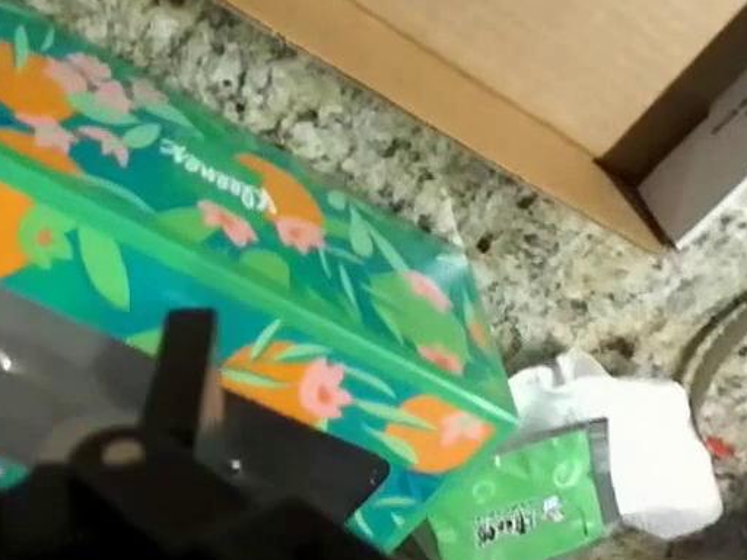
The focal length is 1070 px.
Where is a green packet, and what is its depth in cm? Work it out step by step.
Position in the image: (525, 509)
Edge pixels: (431, 550), (607, 466)
Size in pixels = sqrt((607 - 431)^2 + (550 - 466)^2) = 195 px
True size: about 7.9 cm
Depth = focal length * true size / size in pixels = 1070 * 7.9 / 195 = 43.3 cm
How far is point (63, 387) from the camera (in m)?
0.31
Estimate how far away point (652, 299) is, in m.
0.43
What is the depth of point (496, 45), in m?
0.36
